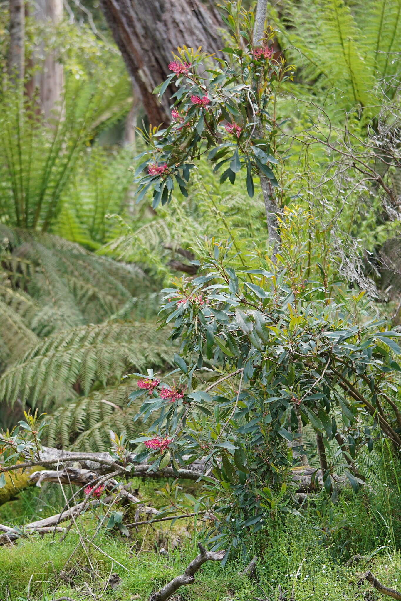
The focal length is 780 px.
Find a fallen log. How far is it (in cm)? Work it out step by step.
Pixel: (191, 473)
Edge pixels: (6, 468), (345, 480)
Apparent span = √((345 − 6)² + (480 − 468)²) = 339 px
Physical span ≈ 125.0 cm
Distance = focal length × physical span ÷ apparent span = 780 × 125.0 ÷ 339 = 287.6 cm
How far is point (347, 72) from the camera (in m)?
3.69
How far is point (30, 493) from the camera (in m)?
3.46
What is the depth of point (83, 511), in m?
2.85
